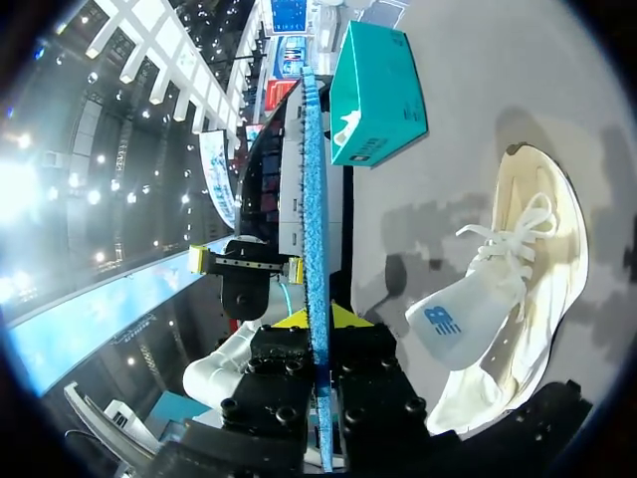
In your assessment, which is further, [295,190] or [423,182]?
[295,190]

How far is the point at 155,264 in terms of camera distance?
4241mm

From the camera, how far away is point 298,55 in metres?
5.580

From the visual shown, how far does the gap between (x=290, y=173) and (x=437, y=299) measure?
2.601 meters

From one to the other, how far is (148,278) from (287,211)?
446.2 centimetres

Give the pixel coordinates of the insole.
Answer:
(313, 229)

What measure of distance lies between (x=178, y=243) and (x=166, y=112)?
402.2cm

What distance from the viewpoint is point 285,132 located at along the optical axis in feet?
8.298

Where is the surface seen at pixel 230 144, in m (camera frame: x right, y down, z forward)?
(-3.210, -2.938, 6.437)

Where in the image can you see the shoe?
(524,289)

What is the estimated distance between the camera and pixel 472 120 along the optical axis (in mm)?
217

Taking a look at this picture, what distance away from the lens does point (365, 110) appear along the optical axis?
12.72 inches

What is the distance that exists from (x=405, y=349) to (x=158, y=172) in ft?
21.111

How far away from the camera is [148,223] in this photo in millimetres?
4173

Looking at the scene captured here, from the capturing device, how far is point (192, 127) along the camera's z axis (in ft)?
17.996

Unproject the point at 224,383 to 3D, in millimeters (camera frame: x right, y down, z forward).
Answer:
(-222, 349, 343)

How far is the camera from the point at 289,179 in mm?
2571

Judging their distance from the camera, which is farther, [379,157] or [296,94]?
[296,94]
